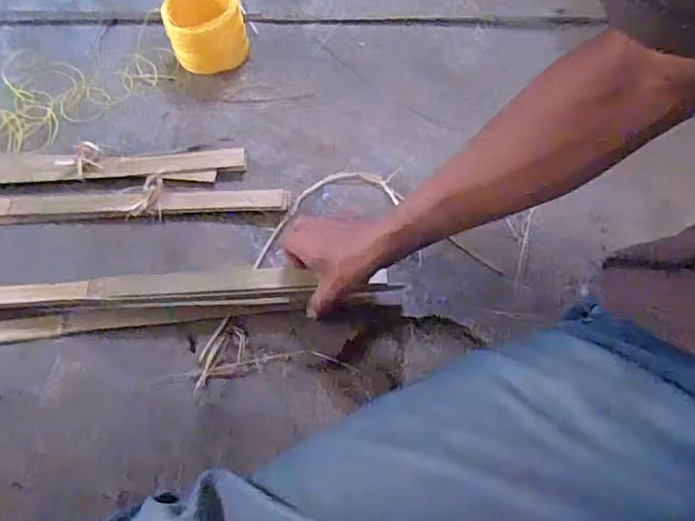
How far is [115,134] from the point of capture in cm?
67.8

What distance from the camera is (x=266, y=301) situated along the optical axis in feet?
1.893

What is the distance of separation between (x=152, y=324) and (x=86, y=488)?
15.5 cm

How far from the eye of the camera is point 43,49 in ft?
2.457

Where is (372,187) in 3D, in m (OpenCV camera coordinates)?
(0.028, -0.082, 0.639)

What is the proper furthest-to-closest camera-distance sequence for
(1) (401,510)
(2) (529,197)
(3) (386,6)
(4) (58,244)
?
(3) (386,6) → (4) (58,244) → (2) (529,197) → (1) (401,510)

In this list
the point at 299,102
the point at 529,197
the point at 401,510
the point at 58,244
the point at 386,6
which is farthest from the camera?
the point at 386,6

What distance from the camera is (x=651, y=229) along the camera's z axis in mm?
599

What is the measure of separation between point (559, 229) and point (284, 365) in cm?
31.4

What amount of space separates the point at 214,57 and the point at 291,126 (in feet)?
0.458

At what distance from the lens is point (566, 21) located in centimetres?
75.4

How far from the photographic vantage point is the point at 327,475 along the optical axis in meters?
0.354

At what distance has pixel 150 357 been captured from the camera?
0.555 m

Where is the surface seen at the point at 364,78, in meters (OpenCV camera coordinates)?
(0.021, -0.231, 0.716)

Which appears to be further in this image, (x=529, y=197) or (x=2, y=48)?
(x=2, y=48)

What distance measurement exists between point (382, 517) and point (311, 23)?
642mm

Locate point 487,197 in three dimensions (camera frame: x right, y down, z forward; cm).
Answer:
(10.0, -4.5, 41.6)

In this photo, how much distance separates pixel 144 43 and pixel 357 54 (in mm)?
291

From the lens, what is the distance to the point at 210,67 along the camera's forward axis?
716 mm

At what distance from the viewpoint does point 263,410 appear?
53.2cm

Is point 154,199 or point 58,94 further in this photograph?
point 58,94

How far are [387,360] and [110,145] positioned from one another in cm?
41.3

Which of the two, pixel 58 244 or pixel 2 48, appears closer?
pixel 58 244
